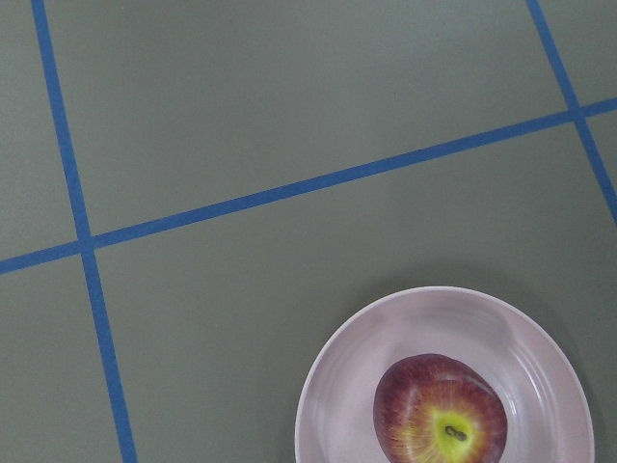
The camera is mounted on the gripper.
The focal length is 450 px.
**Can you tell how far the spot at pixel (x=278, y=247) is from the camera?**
Around 345 mm

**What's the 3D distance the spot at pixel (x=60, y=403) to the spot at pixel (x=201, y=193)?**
Around 185 mm

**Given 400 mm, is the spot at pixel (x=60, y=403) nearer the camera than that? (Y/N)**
Y

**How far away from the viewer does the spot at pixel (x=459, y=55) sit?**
Around 373 mm

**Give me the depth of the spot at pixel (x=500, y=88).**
Around 369 mm

